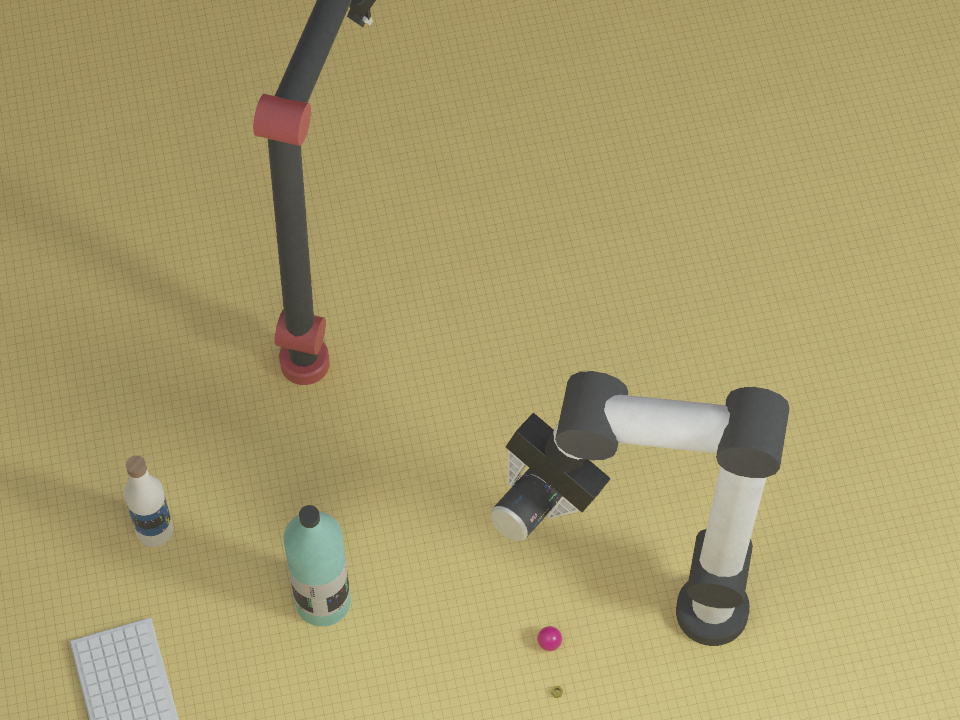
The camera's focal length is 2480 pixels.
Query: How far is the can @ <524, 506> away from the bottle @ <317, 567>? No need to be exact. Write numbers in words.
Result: thirty-three centimetres
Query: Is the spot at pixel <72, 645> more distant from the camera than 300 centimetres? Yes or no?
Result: yes
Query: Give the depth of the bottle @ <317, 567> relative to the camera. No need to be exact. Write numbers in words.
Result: three hundred sixty-nine centimetres
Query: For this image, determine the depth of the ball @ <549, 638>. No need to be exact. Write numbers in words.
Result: three hundred eighty-two centimetres
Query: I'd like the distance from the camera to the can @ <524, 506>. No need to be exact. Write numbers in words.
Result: three hundred sixty-one centimetres
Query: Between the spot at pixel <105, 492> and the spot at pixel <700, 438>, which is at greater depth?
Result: the spot at pixel <105, 492>
